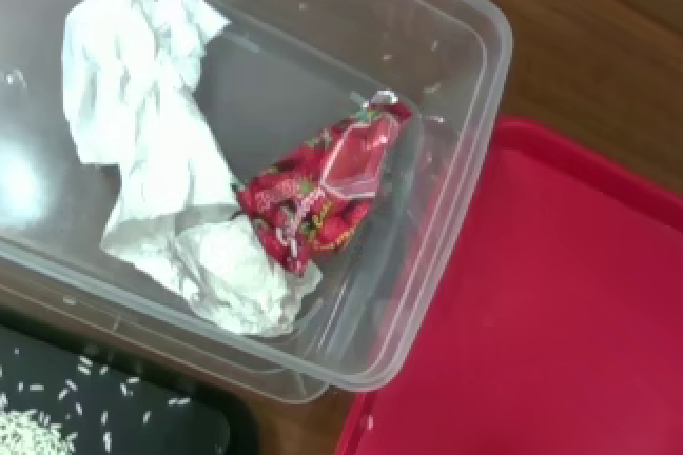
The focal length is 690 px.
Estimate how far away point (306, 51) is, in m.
0.385
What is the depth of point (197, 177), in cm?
33.0
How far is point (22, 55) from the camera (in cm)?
35.7
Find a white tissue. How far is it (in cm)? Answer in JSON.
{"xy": [138, 38], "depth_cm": 33.4}
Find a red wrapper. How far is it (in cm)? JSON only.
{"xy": [306, 203], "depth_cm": 35.3}
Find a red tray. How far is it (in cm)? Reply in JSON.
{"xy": [616, 386], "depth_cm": 41.5}
